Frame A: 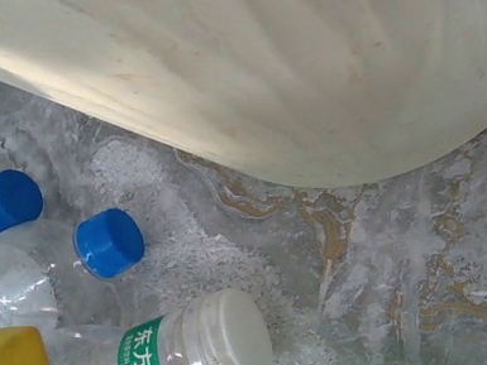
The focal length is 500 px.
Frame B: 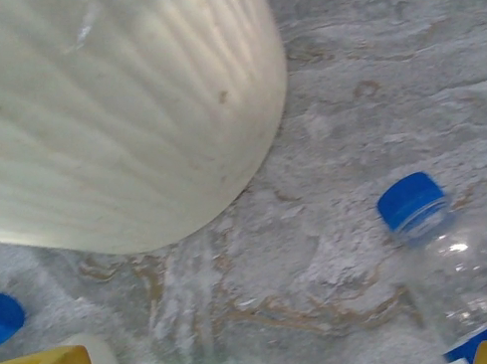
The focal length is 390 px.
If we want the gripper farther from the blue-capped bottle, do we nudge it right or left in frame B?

Left.

